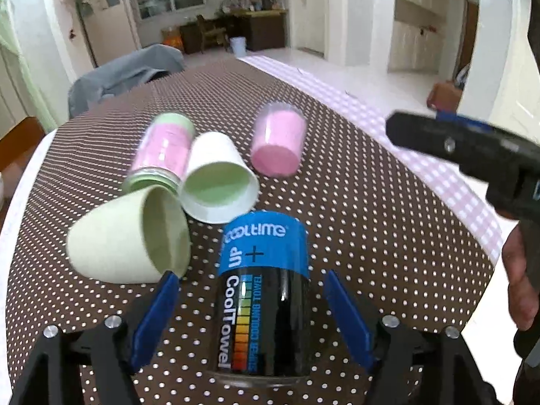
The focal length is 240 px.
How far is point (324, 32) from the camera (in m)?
2.711
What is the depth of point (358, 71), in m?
2.465
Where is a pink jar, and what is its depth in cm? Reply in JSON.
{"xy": [279, 134], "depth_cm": 23.3}
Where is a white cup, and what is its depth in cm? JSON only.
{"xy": [134, 238], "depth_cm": 14.2}
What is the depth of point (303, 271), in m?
0.141
